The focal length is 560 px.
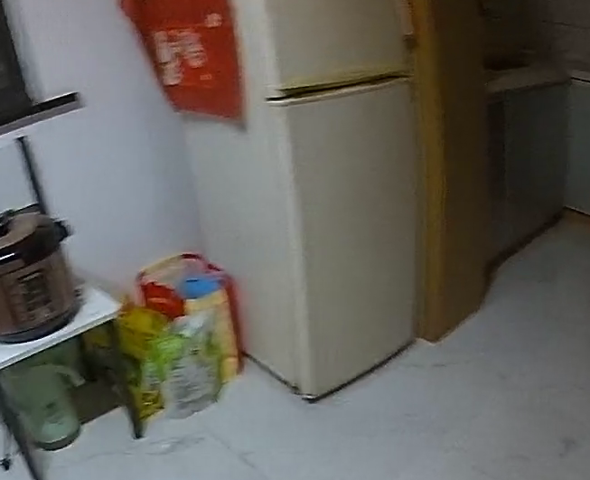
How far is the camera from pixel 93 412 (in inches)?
61.03

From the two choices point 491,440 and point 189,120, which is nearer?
point 491,440

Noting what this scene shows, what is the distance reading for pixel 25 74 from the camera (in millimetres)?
1489

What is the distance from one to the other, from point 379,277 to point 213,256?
520mm

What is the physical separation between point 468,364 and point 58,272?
1.255 m

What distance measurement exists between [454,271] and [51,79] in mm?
1349

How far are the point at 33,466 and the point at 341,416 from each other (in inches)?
34.05

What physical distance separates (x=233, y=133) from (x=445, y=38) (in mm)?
680

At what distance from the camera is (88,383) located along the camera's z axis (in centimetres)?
154.7

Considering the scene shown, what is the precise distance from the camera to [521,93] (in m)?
2.123

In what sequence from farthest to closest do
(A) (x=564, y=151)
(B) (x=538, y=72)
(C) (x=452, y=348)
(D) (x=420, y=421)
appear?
(A) (x=564, y=151), (B) (x=538, y=72), (C) (x=452, y=348), (D) (x=420, y=421)

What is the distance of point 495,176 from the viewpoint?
2080 mm

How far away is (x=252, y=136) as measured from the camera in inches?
52.82

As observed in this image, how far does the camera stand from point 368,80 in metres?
1.391

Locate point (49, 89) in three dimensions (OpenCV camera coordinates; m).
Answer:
(-0.664, -0.459, 1.452)

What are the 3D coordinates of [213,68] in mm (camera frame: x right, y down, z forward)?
(-178, -431, 1337)

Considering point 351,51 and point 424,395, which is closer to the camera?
point 351,51

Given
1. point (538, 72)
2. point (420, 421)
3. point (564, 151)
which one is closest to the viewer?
point (420, 421)

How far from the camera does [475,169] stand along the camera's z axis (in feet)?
5.673

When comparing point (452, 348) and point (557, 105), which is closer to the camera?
point (452, 348)

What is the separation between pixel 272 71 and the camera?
1201 millimetres

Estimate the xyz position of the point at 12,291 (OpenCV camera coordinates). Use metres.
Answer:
(-0.622, 0.099, 1.118)

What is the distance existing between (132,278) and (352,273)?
734 millimetres
